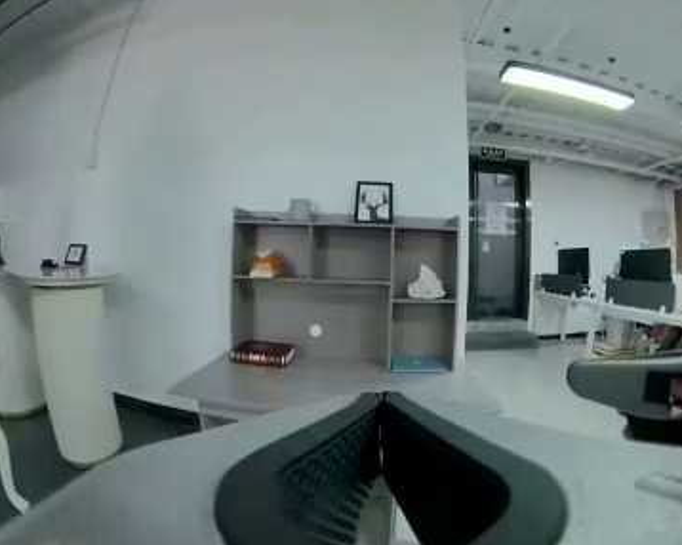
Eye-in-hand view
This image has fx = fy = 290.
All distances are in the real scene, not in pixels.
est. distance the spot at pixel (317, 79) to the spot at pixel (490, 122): 250 cm
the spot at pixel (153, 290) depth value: 131 cm
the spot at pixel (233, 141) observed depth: 124 cm
